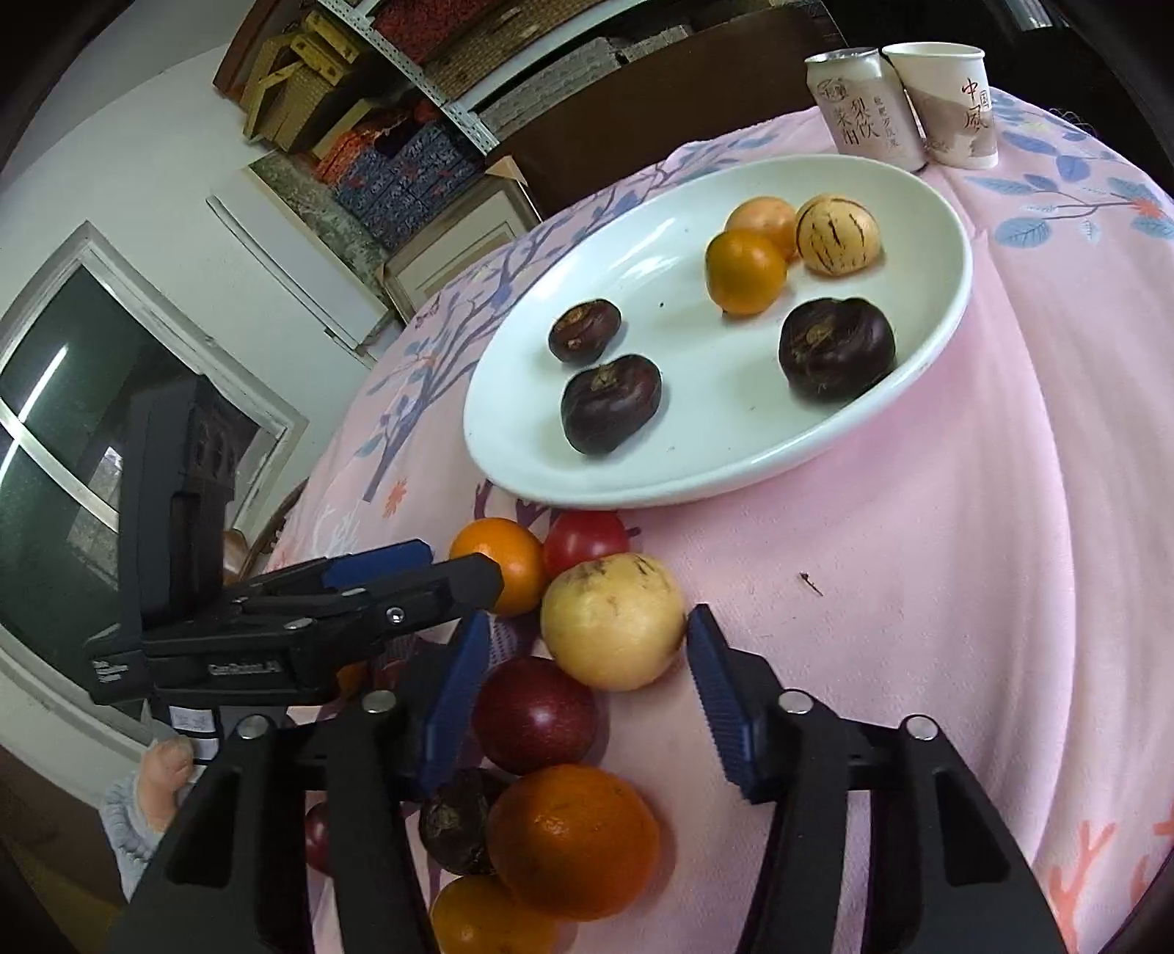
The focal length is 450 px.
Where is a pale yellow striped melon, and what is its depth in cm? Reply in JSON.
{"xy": [613, 620], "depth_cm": 10.9}
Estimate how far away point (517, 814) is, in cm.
8.8
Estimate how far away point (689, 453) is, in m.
0.158
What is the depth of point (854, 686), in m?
0.094
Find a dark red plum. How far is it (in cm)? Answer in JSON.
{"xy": [536, 714], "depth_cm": 11.2}
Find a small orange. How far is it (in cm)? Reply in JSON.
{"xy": [520, 564], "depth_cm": 15.7}
